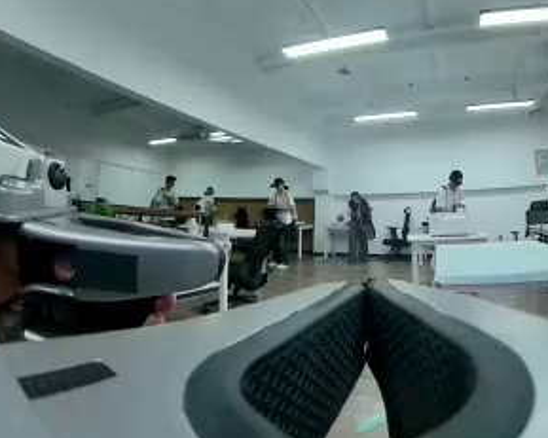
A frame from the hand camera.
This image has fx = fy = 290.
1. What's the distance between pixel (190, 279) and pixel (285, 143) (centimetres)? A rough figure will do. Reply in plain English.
The distance of pixel (190, 279) from pixel (285, 143) is about 501 centimetres.
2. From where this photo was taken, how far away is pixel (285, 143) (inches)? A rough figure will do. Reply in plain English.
Pixel (285, 143) is at a depth of 196 inches.
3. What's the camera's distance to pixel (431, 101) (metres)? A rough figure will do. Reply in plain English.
The camera is separated from pixel (431, 101) by 4.36 metres.
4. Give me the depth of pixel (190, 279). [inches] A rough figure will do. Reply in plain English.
In camera coordinates, pixel (190, 279) has a depth of 6 inches.
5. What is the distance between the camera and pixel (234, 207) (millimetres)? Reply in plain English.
The estimated depth of pixel (234, 207) from the camera is 6561 millimetres.
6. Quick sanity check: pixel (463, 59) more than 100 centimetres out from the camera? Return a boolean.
True
